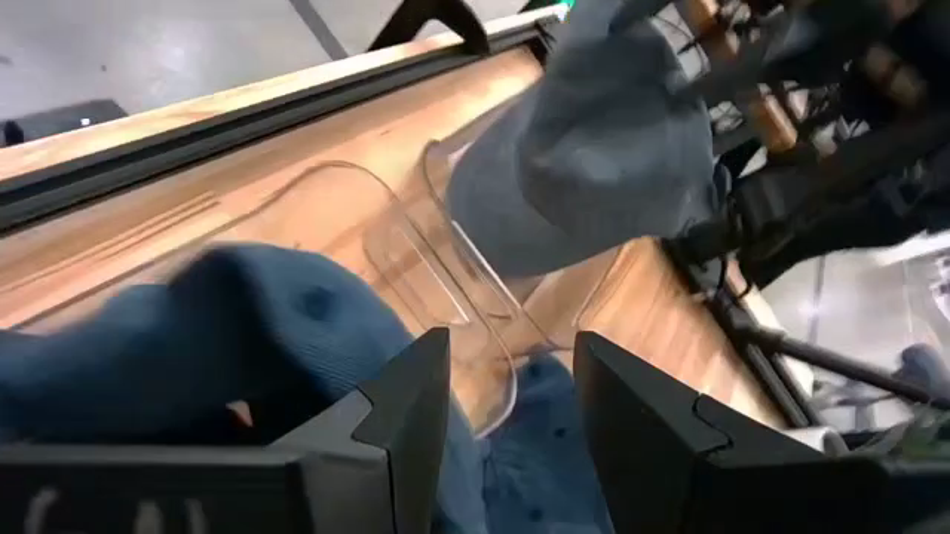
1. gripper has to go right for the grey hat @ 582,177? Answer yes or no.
yes
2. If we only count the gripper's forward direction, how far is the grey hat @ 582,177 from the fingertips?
around 262 millimeters
